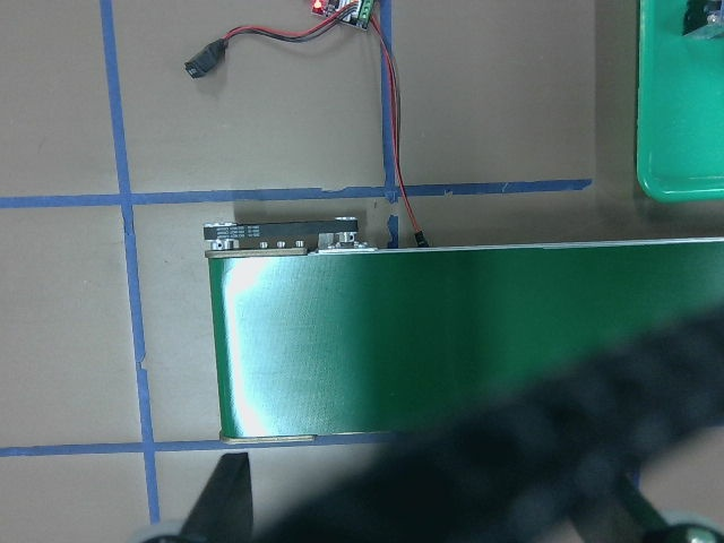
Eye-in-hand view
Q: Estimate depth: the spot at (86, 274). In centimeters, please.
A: Maybe 48.3 cm.
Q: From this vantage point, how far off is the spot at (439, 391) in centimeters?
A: Its depth is about 43.4 cm.
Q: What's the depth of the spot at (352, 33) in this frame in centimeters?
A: About 45.9 cm.
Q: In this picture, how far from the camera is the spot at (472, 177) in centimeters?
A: I'd estimate 48.1 cm.
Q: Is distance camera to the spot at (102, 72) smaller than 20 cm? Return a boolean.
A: false
